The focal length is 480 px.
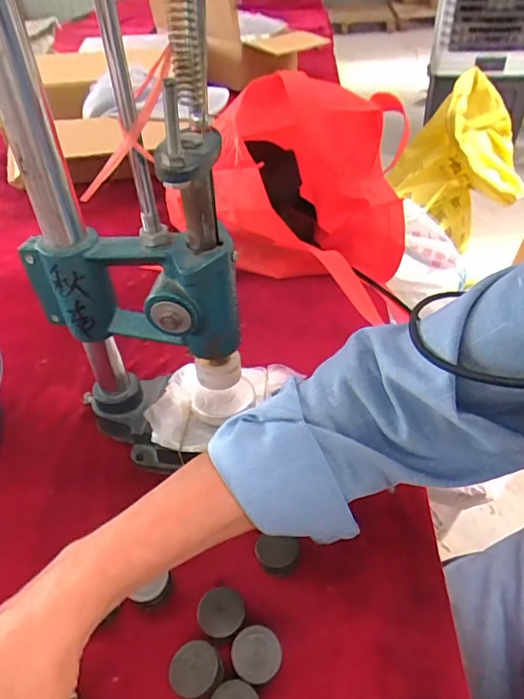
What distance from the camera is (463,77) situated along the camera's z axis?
4.944 feet

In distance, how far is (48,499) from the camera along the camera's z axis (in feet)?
1.375

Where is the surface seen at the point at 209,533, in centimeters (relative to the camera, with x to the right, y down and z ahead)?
(-3.3, 11.4, 29.7)

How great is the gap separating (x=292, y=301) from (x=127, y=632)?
16.65 inches

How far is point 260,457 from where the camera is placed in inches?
12.04

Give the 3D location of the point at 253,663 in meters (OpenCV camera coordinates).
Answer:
(-0.006, 0.206, 0.316)

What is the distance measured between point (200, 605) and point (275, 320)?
34.9 centimetres

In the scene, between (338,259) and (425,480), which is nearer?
(425,480)

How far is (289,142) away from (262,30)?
1.010 meters

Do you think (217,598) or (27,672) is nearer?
(27,672)

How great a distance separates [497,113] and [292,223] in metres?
1.349

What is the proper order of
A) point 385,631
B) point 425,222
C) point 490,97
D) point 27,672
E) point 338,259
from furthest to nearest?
point 490,97 > point 425,222 > point 338,259 > point 385,631 > point 27,672

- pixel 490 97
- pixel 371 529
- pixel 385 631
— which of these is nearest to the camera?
pixel 385 631

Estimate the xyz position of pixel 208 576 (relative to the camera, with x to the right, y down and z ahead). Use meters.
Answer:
(-0.041, 0.174, 0.368)

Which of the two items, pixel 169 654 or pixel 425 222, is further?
pixel 425 222

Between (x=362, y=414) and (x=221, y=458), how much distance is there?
3.97 inches

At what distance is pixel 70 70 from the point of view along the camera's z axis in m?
1.130

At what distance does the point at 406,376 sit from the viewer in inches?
11.82

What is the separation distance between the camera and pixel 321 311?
62.8 cm

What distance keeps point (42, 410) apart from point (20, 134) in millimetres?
305

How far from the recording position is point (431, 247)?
51.15 inches

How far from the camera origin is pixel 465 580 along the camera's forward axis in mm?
531

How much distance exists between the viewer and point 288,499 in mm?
313
